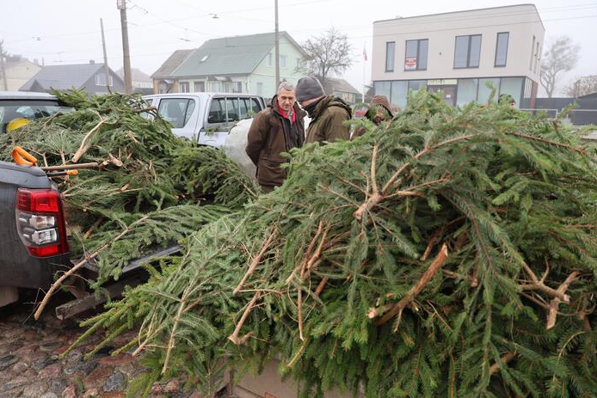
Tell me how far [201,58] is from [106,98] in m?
43.7

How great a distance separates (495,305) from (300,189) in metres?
1.04

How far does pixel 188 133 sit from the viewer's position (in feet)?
25.7

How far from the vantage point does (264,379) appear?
201cm

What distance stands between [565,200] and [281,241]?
4.34 ft

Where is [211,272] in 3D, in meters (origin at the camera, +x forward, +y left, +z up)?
(2.23, 0.47, -0.39)

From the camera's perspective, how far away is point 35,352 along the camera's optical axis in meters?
3.31

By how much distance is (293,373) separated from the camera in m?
1.77

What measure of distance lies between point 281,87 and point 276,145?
24.2 inches

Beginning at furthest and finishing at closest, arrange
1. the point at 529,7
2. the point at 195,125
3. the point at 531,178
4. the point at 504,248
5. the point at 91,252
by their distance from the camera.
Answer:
1. the point at 529,7
2. the point at 195,125
3. the point at 91,252
4. the point at 531,178
5. the point at 504,248

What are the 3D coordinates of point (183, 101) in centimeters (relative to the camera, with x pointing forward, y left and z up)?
(827, 228, 193)

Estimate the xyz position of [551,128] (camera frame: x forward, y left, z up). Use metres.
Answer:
(1.98, -1.21, 0.34)

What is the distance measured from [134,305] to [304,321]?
1092 mm

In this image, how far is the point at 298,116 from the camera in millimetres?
4647

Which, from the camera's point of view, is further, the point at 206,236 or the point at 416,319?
the point at 206,236

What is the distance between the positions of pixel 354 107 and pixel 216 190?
2275 mm

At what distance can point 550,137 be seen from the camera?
1906 mm

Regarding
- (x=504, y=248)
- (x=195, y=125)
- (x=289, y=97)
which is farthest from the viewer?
(x=195, y=125)

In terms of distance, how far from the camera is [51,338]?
139 inches

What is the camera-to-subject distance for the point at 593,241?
1.49 m

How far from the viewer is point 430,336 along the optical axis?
1.56 meters

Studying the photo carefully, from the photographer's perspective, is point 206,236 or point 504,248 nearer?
point 504,248

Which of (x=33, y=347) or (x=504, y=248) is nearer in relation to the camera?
(x=504, y=248)
